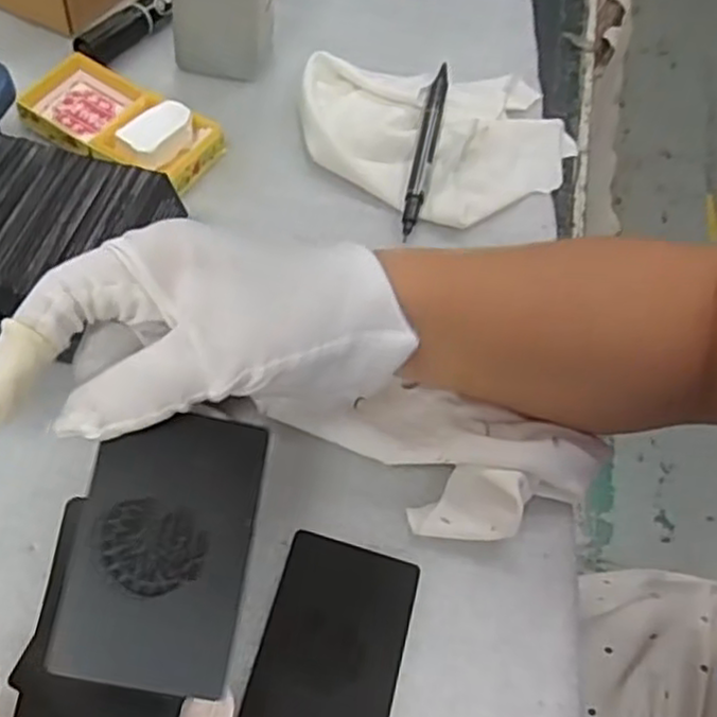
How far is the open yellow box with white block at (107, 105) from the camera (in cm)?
42.3
